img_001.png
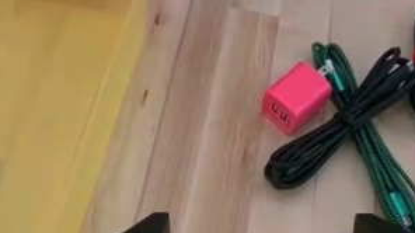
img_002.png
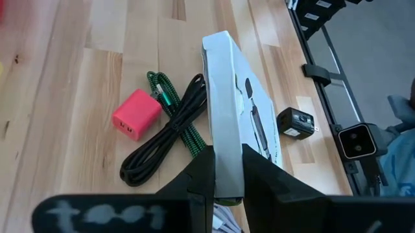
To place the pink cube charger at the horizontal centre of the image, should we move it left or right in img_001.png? left
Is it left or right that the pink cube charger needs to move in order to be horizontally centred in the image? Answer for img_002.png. right
